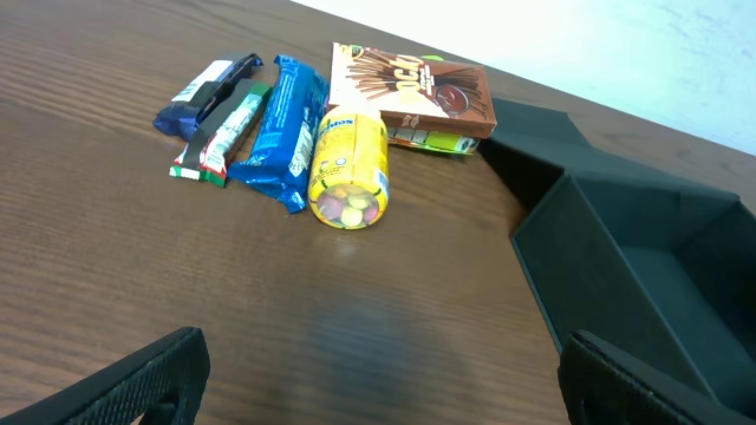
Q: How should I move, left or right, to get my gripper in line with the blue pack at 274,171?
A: left
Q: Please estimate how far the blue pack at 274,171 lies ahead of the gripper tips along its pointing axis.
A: approx. 17.7 cm
